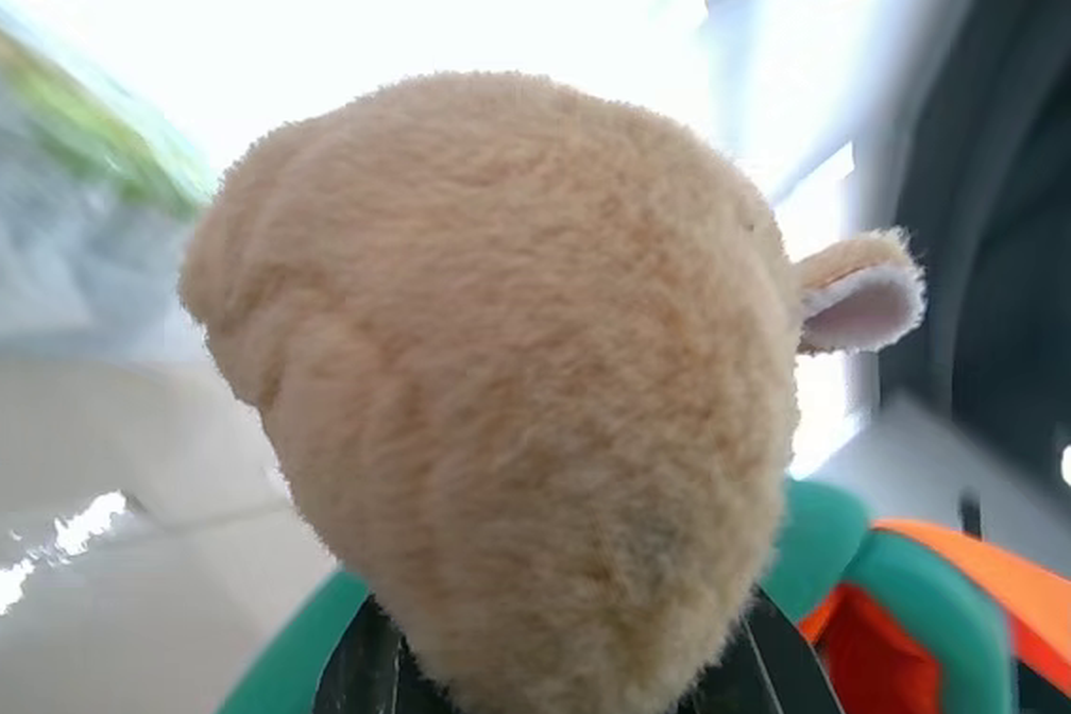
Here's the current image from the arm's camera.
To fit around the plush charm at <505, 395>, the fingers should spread 6.1 cm.
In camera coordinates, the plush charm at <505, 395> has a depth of 5.6 cm.
